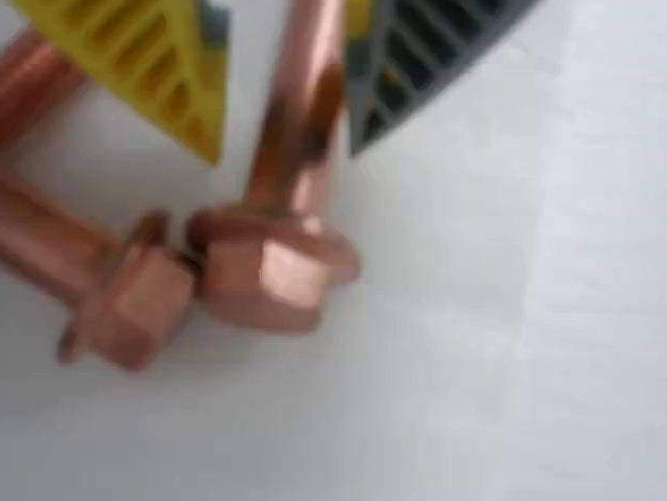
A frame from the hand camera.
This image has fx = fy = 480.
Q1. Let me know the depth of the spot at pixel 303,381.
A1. 13.9 cm.

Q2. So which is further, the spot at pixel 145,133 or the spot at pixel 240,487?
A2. The spot at pixel 240,487.

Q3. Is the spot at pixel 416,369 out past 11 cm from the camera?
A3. Yep.

